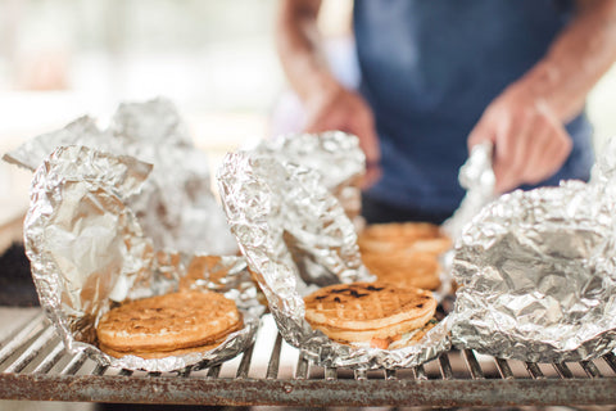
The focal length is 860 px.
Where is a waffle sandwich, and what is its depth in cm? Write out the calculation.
Pixel: (168, 325)
Endpoints: (96, 335), (240, 315)
Span in pixels = √((240 − 96)² + (335 − 315)²) = 145 px
Real span ≈ 10.3 cm
Depth = focal length × real span / span in pixels = 860 × 10.3 / 145 = 61.1 cm
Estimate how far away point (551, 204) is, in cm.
55.1
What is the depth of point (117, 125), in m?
0.77
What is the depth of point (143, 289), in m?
0.69
